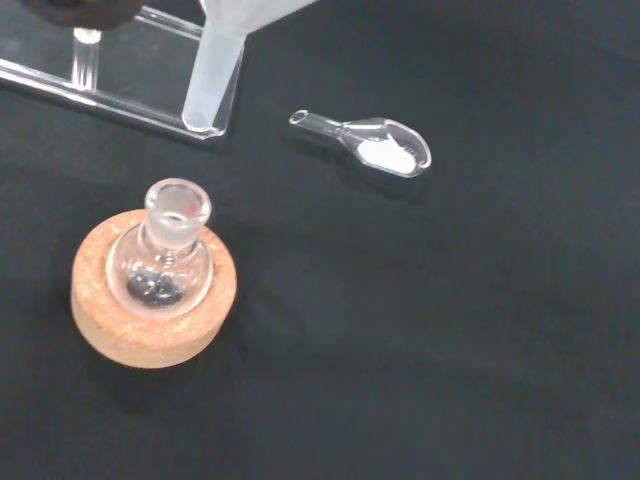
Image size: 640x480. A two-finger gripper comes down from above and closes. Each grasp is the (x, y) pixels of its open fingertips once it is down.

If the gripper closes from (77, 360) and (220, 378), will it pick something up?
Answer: No

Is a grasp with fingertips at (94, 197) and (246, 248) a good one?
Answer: Yes

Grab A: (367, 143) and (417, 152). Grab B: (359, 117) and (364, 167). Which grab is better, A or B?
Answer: B

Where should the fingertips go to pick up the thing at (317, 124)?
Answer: [[378, 180], [383, 114]]

